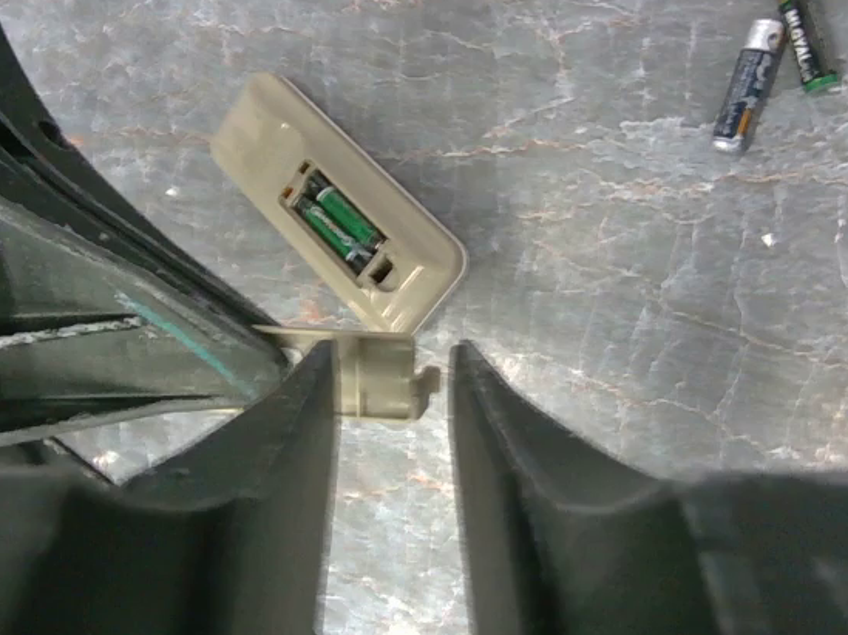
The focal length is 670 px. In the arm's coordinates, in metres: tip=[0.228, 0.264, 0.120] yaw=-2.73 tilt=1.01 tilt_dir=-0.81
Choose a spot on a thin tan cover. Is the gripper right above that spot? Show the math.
Thin tan cover: at (376, 376)
Spot straight below the gripper: (396, 351)
Gap right in the image ≈ -0.006 m
Gap up in the image ≈ -0.005 m
Image right, in the arm's axes = (cos(yaw), sin(yaw)) = (cos(-2.73), sin(-2.73)) = (-0.916, -0.400)
Image up, in the arm's axes = (-sin(yaw), cos(yaw)) = (0.400, -0.916)
Move = gap right × image right + gap up × image up = -0.006 × (-0.916, -0.400) + (-0.005) × (0.400, -0.916) = (0.003, 0.007) m
Goal = tip + move = (0.228, 0.264) + (0.003, 0.007) = (0.231, 0.271) m
Distance to move = √(0.003² + 0.007²) = 0.008 m
Lined up (within 0.02 m)? 0.008 < 0.02, so yes
